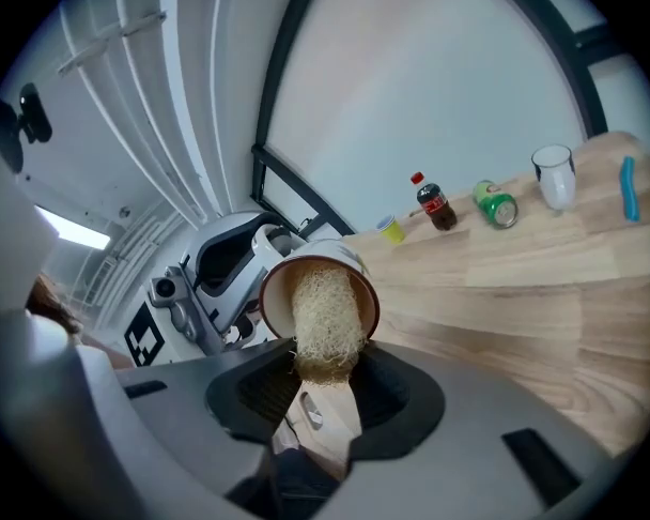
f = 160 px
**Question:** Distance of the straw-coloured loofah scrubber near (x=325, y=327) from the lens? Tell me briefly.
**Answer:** Somewhere near 93 millimetres.

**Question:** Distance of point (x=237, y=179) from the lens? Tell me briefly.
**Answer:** Somewhere near 1447 millimetres.

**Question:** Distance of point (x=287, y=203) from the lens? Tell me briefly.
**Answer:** Somewhere near 1734 millimetres.

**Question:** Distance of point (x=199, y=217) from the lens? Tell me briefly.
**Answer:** Somewhere near 1525 millimetres.

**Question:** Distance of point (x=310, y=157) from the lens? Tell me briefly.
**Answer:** Somewhere near 1044 millimetres.

